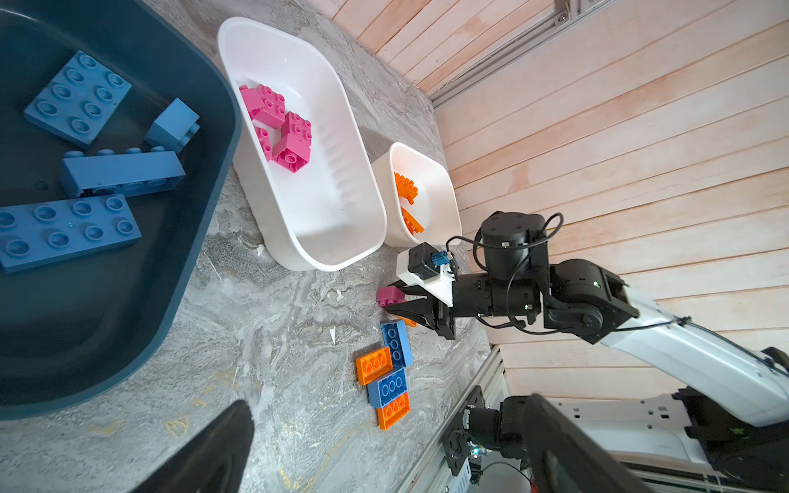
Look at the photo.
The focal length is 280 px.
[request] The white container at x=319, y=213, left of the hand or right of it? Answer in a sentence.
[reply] That's left.
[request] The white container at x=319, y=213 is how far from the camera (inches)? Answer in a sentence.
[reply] I'd say 15 inches.
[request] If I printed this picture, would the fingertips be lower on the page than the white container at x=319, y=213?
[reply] Yes.
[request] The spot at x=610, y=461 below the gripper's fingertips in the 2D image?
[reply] Yes.
